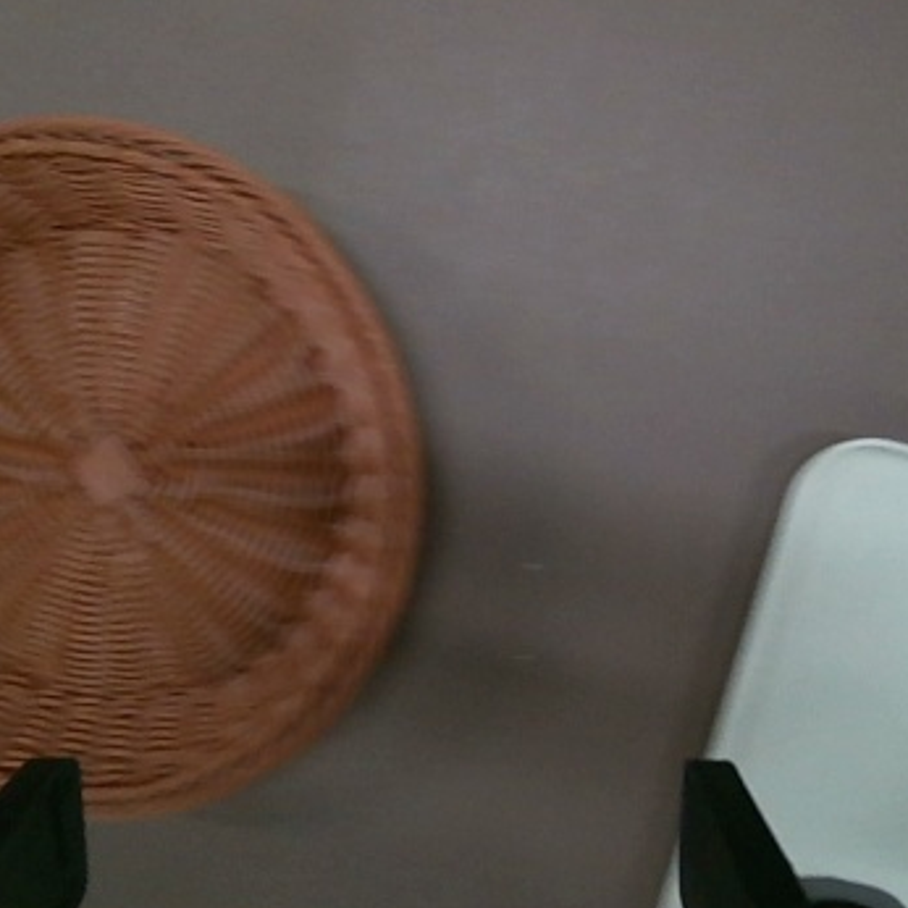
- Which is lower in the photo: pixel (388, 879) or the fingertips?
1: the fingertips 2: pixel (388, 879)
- 2: pixel (388, 879)
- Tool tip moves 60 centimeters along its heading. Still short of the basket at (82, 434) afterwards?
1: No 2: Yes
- 1: No
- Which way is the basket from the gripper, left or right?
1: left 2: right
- 1: left
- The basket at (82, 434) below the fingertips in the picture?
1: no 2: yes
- 1: no
